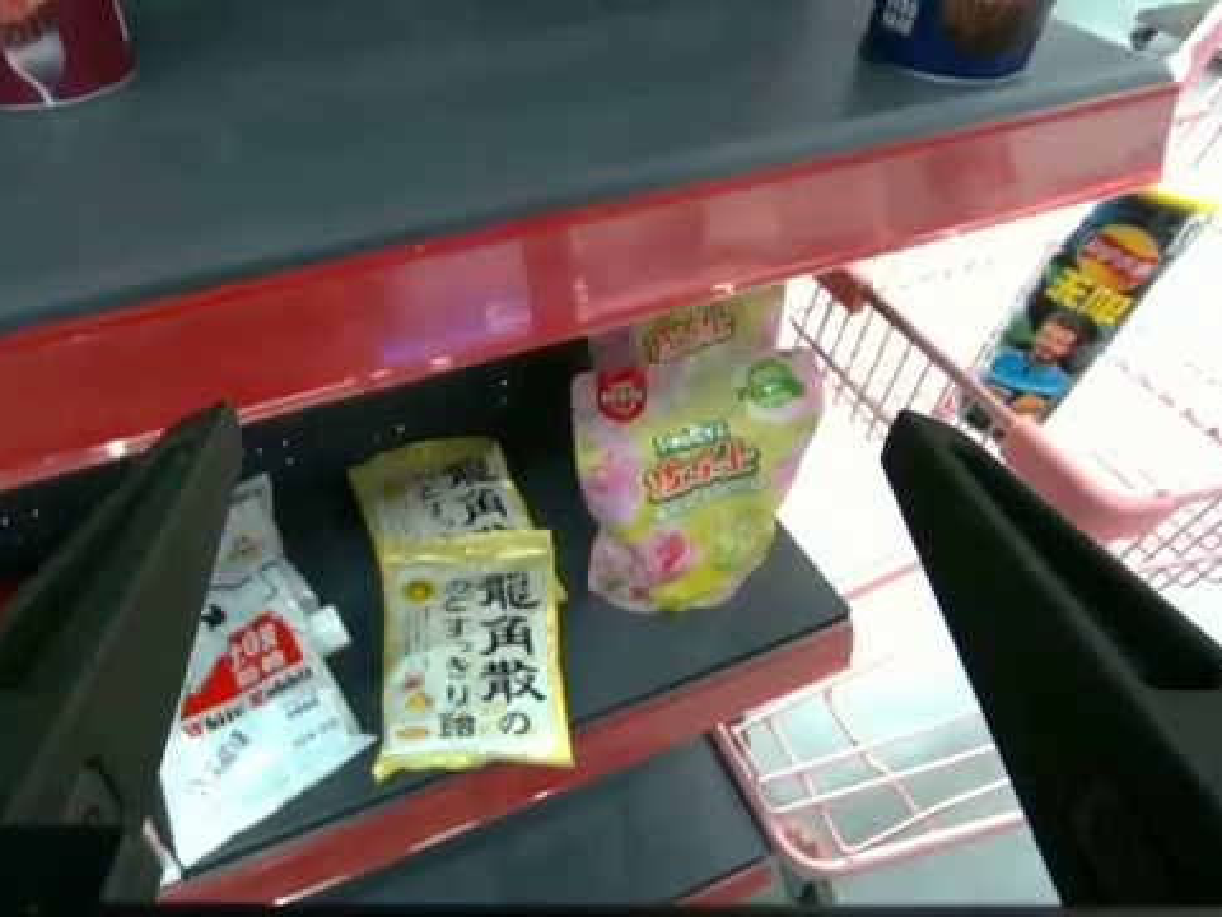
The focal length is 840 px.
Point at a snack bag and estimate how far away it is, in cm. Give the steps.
Pixel: (474, 711)
Endpoints: (385, 659), (558, 647)
Size in pixels = √((558 − 385)² + (659 − 647)²) = 173 px
Real size ≈ 12.3 cm
Distance = focal length × real size ÷ size in pixels = 840 × 12.3 ÷ 173 = 59.7 cm
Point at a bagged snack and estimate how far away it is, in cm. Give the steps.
Pixel: (436, 487)
Endpoints: (363, 506), (510, 478)
Size in pixels = √((510 − 363)² + (506 − 478)²) = 150 px
Real size ≈ 12.7 cm
Distance = focal length × real size ÷ size in pixels = 840 × 12.7 ÷ 150 = 71.1 cm
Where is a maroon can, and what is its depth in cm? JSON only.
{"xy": [39, 54], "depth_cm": 30.2}
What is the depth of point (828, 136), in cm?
28.2
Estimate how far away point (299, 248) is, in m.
0.24
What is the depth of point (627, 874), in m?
0.90
